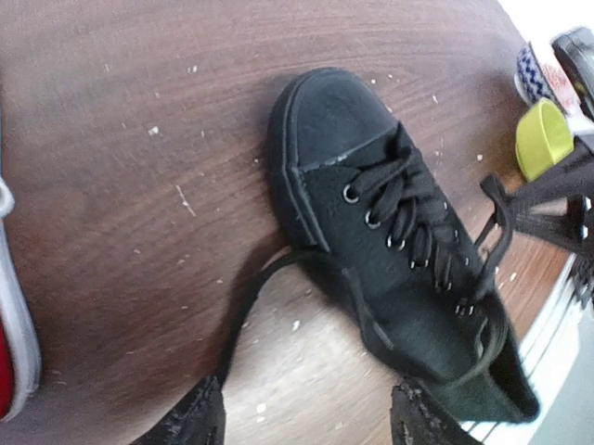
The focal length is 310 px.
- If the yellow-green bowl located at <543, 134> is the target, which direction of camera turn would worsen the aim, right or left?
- Left.
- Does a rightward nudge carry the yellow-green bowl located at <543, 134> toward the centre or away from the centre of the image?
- Away from the centre.
